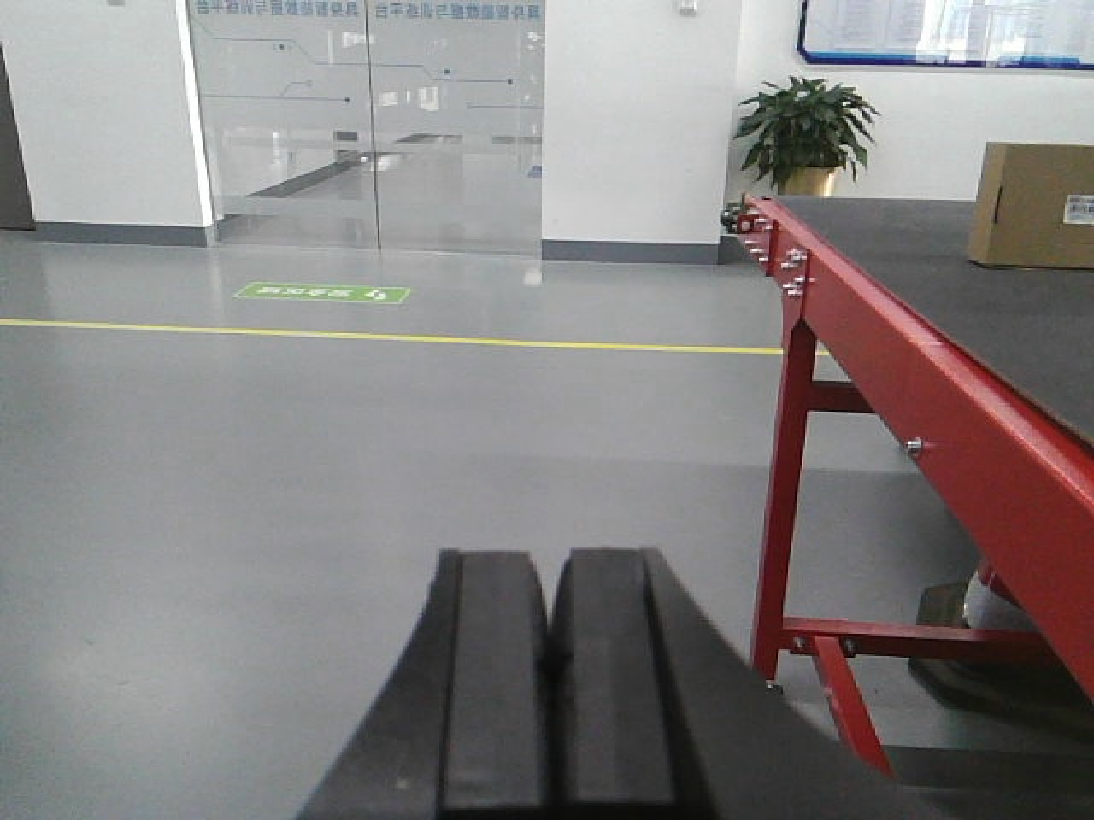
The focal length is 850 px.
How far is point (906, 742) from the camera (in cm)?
139.5
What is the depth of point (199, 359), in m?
2.902
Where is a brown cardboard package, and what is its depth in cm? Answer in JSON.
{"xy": [1035, 204], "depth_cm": 94.8}
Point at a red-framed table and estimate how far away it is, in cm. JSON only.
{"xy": [889, 366], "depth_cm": 81.1}
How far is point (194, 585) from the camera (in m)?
1.662
